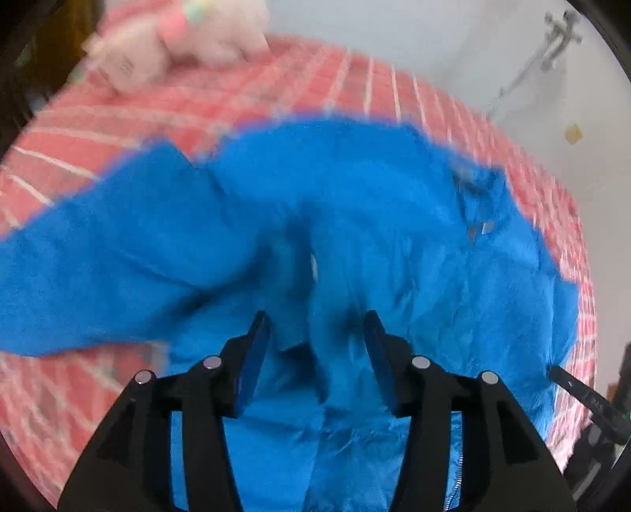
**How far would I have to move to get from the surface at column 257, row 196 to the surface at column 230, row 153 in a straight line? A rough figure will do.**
5 cm

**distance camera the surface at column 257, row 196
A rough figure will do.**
16 cm

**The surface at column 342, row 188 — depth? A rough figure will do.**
18 cm

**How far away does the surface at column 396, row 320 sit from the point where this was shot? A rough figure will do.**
16 cm

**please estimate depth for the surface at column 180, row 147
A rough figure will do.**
19 cm

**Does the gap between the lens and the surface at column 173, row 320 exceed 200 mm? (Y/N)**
N

